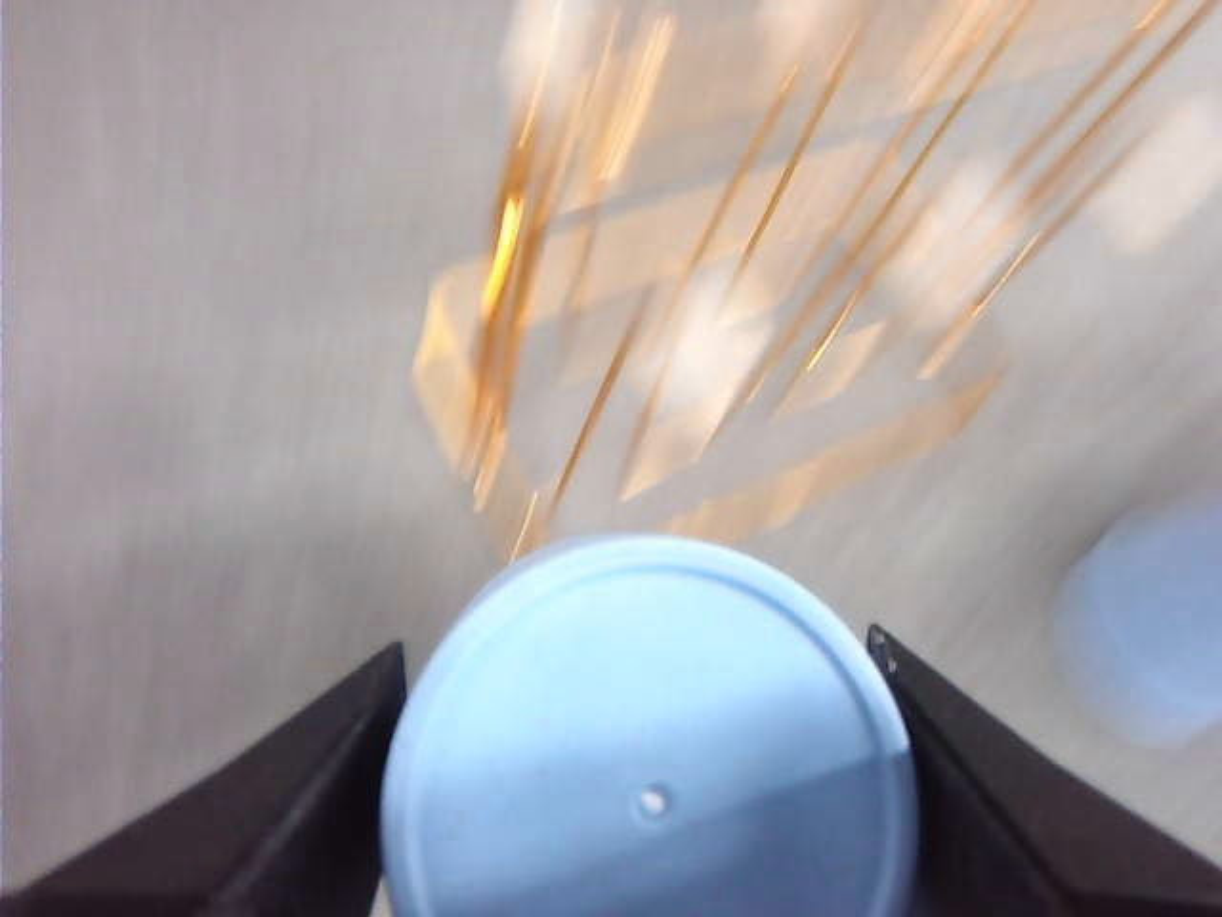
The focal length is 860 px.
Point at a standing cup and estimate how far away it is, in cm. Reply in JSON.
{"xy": [1140, 619], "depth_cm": 36.3}
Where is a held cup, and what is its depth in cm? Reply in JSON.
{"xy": [650, 738], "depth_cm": 9.5}
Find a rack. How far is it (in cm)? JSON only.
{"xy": [726, 325], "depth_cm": 42.0}
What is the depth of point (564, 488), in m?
0.365
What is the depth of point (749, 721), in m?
0.096
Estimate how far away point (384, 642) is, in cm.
32.3
